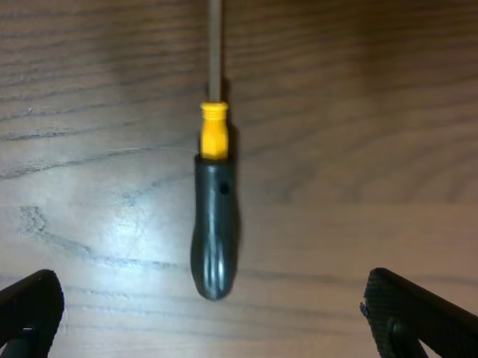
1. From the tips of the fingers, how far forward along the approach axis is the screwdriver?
Approximately 5.2cm.
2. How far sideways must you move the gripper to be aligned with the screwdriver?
0.4cm right.
